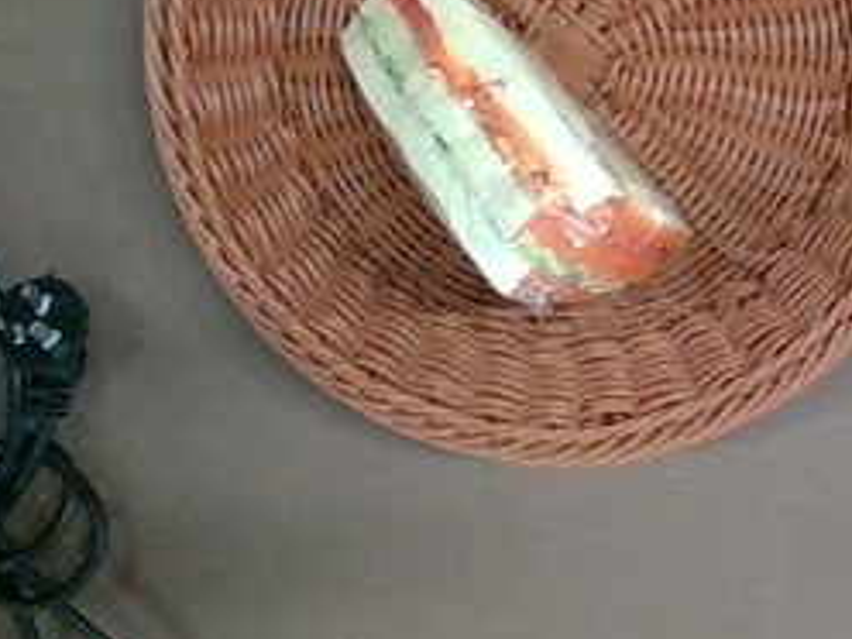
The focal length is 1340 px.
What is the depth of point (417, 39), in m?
0.462
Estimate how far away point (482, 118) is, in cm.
43.4
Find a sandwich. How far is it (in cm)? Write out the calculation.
Position in the image: (503, 128)
Edges: (427, 195), (558, 79)
Span in the image = √((558 - 427)² + (195 - 79)²) = 175 px
Actual span ≈ 5.8 cm
Depth = focal length · actual span / span in the image = 1340 · 5.8 / 175 = 44.4 cm
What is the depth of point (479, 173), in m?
0.429
